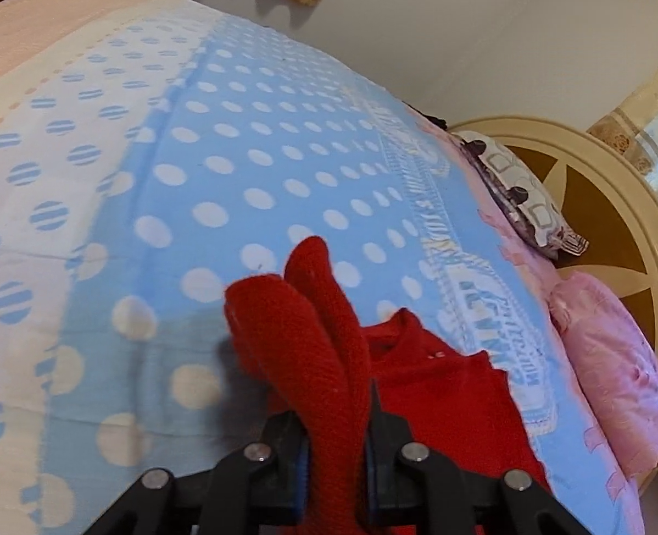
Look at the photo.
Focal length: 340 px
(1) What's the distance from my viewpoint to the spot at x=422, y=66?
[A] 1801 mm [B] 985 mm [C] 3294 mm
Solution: A
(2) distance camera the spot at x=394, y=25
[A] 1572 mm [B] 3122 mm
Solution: A
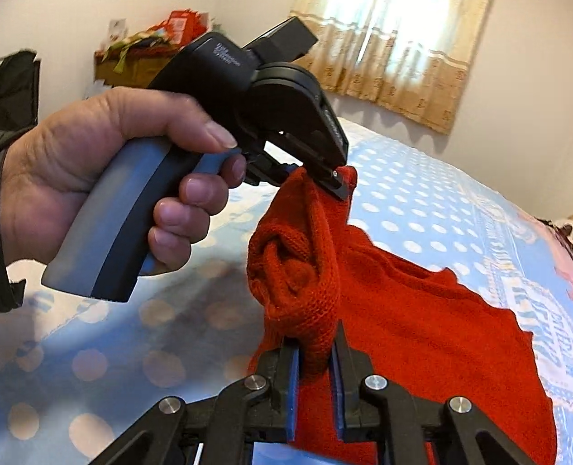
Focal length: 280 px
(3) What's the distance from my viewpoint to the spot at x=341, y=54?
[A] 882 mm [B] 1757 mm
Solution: B
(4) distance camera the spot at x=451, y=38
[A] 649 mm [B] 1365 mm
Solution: B
